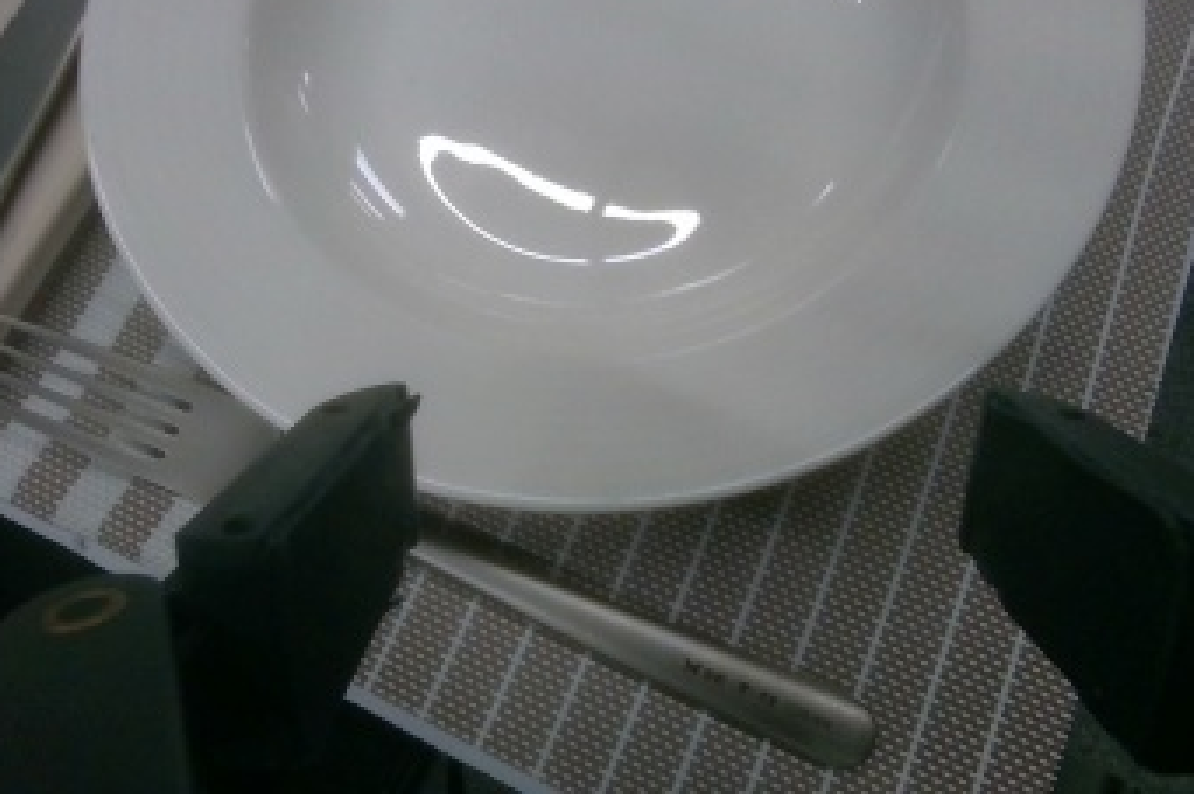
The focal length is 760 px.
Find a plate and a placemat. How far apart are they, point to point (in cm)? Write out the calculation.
Plate: pixel (667, 201), depth ≈ 16.7 cm
Placemat: pixel (814, 571), depth ≈ 15.0 cm
Gap in the image plane ≈ 8.2 cm
Depth gap = 16.7 - 15.0 = 1.7 cm
Total distance = √(gap in the image plane² + depth gap²) = √(8.2² + 1.7²) = 8.4 cm
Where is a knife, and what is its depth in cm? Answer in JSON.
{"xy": [29, 64], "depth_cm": 18.8}
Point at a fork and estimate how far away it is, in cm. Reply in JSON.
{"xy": [162, 428], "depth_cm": 16.6}
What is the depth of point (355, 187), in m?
0.162
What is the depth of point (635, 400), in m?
0.136
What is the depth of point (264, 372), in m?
0.135
